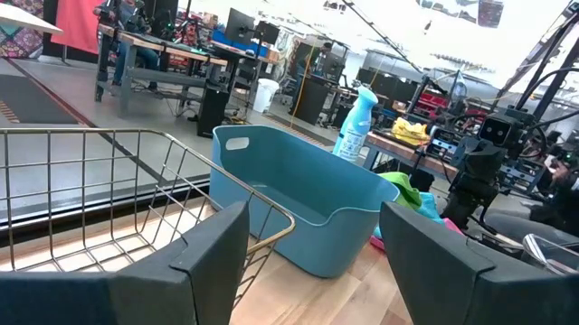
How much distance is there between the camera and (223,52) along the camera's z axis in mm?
4007

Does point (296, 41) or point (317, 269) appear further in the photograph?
point (296, 41)

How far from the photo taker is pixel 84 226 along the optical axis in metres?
0.312

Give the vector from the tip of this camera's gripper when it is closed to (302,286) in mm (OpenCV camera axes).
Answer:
(4, 132, 252)

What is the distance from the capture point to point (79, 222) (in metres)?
0.335

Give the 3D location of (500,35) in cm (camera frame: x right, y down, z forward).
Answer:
(332.2, -205.5, 459.3)

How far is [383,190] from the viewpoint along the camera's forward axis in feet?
1.537

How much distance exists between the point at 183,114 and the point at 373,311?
4.093 metres

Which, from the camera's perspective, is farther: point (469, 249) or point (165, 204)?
point (165, 204)

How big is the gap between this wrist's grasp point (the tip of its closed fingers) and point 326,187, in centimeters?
42.5

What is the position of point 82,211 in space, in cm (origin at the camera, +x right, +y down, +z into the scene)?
(-22.5, 5.1, 31.3)

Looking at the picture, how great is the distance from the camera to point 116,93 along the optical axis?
10.957 ft

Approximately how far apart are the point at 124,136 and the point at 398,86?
4.441 m

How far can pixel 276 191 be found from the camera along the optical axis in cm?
57.1

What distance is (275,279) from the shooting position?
0.358m

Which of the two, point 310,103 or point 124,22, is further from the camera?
point 310,103

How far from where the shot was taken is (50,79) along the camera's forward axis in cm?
359.1

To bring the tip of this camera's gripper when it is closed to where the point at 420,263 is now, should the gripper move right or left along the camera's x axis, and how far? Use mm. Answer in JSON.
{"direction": "right", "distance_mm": 26}

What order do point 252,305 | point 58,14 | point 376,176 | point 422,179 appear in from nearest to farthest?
point 252,305
point 376,176
point 422,179
point 58,14

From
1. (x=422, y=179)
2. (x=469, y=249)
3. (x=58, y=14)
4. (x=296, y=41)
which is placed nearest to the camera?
(x=469, y=249)

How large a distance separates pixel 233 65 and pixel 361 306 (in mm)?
4136

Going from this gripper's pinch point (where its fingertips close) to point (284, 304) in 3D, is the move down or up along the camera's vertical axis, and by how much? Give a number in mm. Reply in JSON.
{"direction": "down", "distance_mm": 137}

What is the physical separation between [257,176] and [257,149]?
55 millimetres

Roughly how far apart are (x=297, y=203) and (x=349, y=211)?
0.757ft

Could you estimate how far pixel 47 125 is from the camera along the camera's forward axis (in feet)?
8.110

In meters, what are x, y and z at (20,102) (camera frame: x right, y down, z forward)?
(-2.534, -0.586, 2.711)

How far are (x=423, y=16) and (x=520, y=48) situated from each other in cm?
156.1
